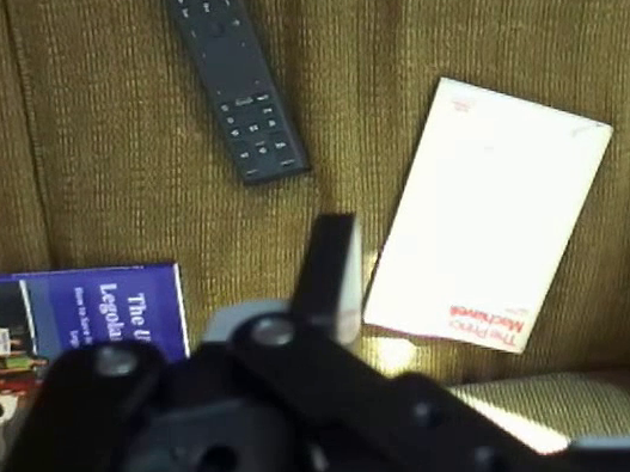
> Would the white booklet near (x=509, y=153) go between two walls 30 cm apart? (yes/no)
Yes.
